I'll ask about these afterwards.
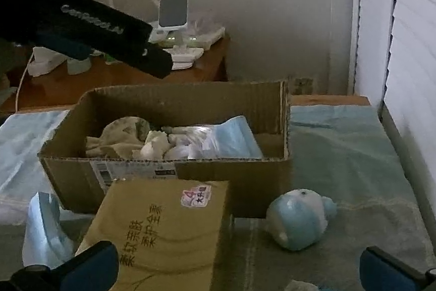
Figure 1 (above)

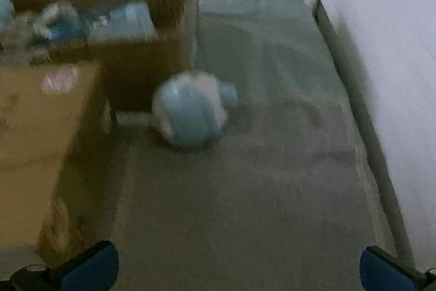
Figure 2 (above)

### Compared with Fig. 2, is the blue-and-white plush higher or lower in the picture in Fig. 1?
lower

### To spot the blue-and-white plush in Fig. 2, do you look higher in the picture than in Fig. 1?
yes

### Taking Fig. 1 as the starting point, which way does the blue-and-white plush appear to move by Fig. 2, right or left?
left

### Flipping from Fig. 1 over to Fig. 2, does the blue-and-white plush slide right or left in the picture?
left

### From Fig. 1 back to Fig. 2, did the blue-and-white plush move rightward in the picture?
no

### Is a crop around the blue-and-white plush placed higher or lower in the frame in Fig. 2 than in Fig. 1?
higher

